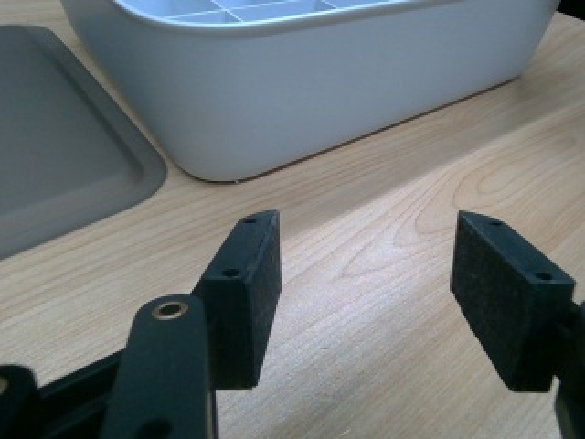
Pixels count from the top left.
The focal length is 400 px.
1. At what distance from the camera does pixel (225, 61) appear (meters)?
Pixel (225, 61) sits about 0.153 meters away.
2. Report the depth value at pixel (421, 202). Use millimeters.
Estimated at 198 millimeters.
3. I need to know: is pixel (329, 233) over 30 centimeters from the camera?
No
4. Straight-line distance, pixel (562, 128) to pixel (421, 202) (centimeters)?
Around 14.4 centimeters, point to point.
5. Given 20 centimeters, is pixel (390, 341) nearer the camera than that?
Yes
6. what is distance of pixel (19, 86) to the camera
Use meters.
Roughly 0.252 meters.
